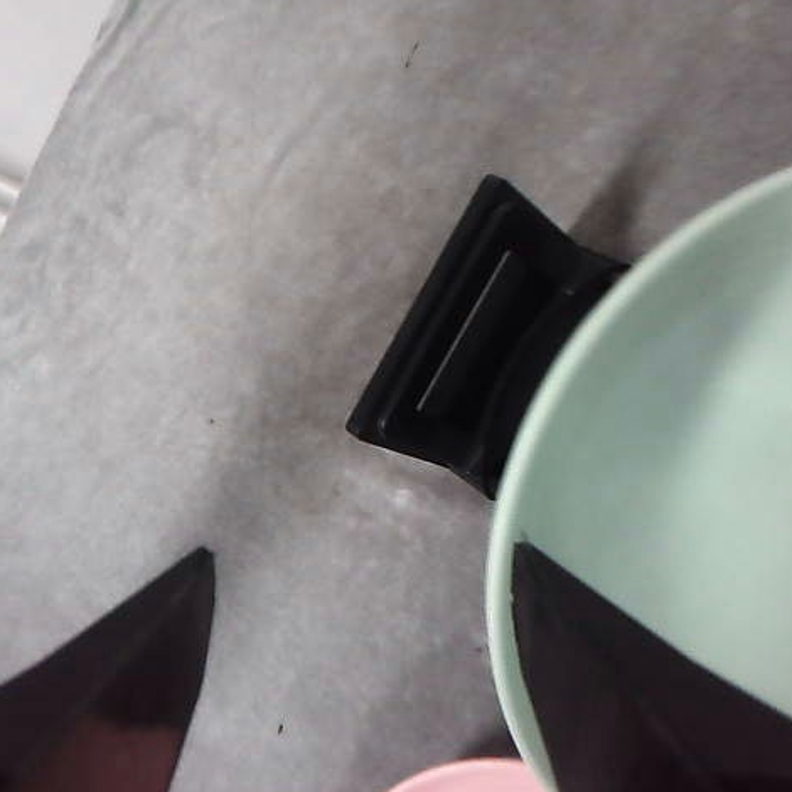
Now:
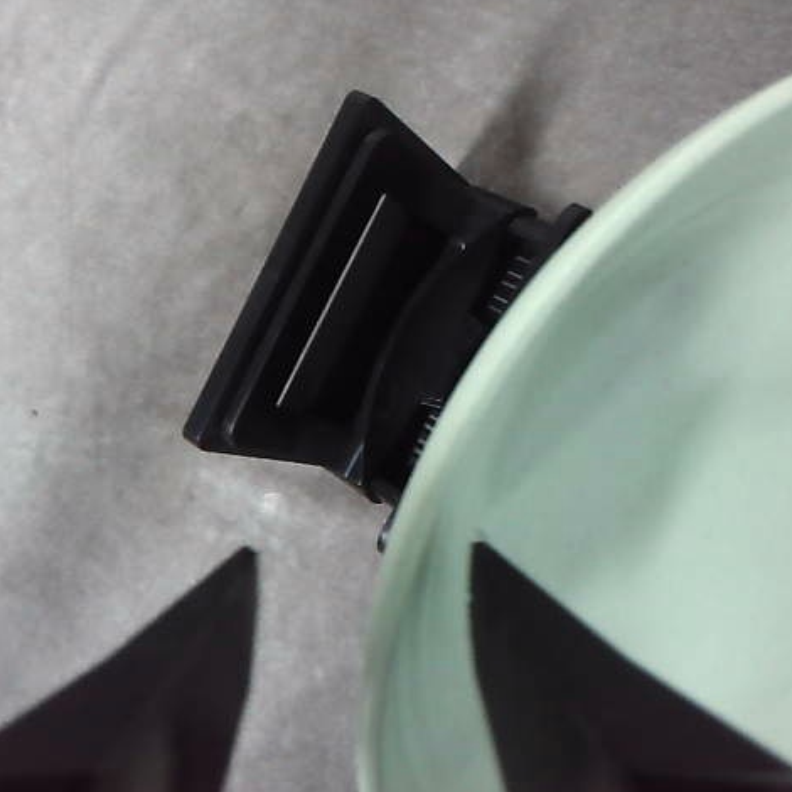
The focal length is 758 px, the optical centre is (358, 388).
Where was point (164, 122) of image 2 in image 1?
[329, 193]
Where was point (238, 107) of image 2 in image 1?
[389, 182]
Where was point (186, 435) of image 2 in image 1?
[347, 429]
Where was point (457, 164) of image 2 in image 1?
[568, 229]
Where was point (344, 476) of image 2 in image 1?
[465, 476]
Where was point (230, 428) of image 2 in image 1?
[382, 426]
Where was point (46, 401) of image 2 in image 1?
[221, 412]
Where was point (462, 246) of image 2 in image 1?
[570, 293]
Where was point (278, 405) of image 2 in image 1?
[419, 410]
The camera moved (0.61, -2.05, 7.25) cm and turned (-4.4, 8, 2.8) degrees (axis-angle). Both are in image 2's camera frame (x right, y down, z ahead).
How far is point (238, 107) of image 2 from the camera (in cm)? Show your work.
In image 1: (389, 182)
Lens distortion: small
Corrected for the turn = (389, 182) rotated by (4.4, -8, -2.8) degrees = (270, 118)
Parallax in x = 270 - 238 = 32 px
Pixels from centre = 270 - 358 = -88 px
Depth = (focal length × move right - pixels from centre × move ahead) / parallax = (758 × 0.61 - (-88) × 7.25) / 32 = (462.38 - (-638)) / 32 = 1100.38 / 32 = 34.4 cm
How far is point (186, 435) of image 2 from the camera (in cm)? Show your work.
In image 1: (347, 429)
Lens distortion: small
Corrected for the turn = (347, 429) rotated by (4.4, -8, -2.8) degrees = (241, 374)
Parallax in y = 374 - 435 = -61 px
Pixels from centre = 374 - 388 = -14 px
Depth = (focal length × move down - pixels from centre × move ahead) / parallax = (758 × (-2.05) - (-14) × 7.25) / (-61) = (-1553.9 - (-101.5)) / (-61) = -1452.4 / (-61) = 23.8 cm
